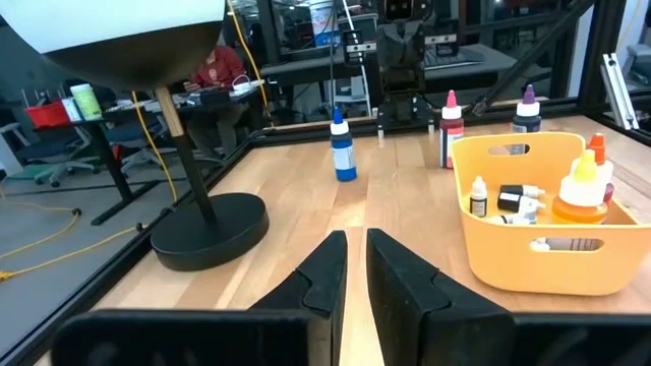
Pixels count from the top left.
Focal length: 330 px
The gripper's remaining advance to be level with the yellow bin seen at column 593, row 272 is 127 mm.
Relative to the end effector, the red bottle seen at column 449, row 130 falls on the right.
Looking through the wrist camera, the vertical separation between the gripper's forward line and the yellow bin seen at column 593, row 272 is 100 mm down.
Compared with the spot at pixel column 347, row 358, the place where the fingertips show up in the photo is higher.
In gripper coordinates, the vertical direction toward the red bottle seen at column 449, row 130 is down.
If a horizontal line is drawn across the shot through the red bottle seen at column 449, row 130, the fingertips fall below it.
